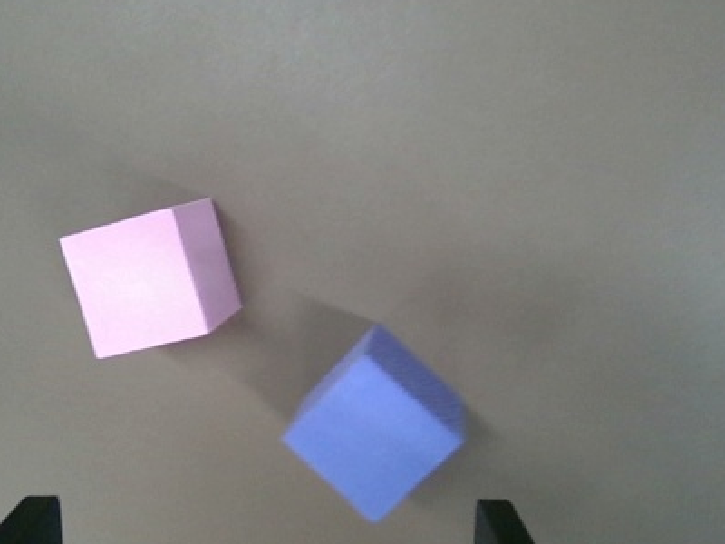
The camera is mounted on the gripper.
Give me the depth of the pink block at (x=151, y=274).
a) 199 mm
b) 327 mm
b) 327 mm
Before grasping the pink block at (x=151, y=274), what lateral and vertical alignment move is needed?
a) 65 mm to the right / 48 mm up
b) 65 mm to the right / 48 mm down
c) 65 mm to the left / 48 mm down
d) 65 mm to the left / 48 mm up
d) 65 mm to the left / 48 mm up
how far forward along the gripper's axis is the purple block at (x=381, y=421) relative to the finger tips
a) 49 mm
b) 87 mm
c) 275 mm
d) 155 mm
d) 155 mm
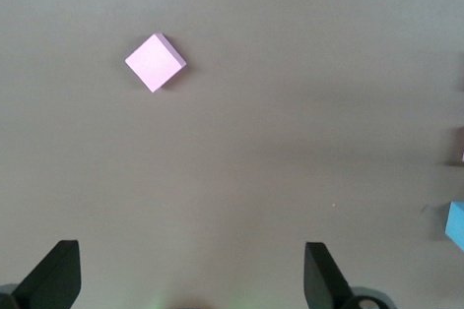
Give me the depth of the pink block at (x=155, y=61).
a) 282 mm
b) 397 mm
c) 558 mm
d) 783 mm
c) 558 mm
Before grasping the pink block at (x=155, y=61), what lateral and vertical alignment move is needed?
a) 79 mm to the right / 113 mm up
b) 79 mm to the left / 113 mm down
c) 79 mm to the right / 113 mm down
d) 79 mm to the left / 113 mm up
d) 79 mm to the left / 113 mm up
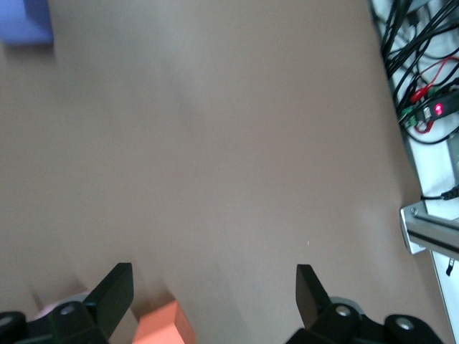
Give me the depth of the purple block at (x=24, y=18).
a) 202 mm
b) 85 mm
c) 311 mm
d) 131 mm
c) 311 mm
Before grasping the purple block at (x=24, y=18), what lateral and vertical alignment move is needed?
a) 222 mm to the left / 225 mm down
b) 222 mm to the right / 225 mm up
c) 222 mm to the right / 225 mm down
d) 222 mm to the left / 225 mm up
d) 222 mm to the left / 225 mm up
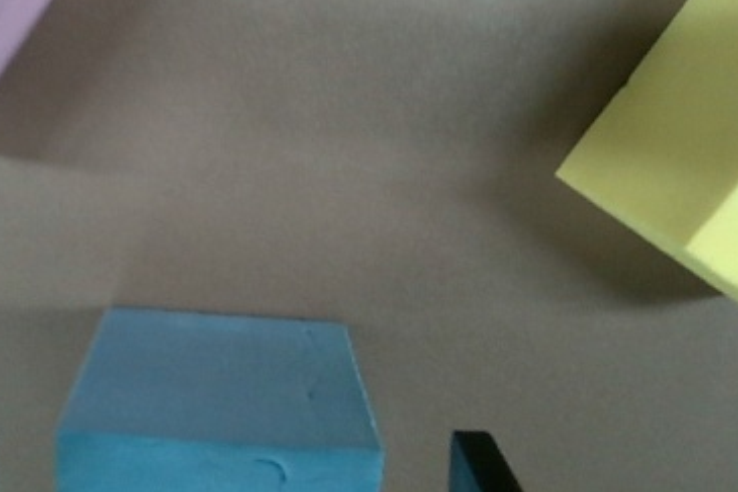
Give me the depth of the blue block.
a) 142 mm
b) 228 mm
a) 142 mm
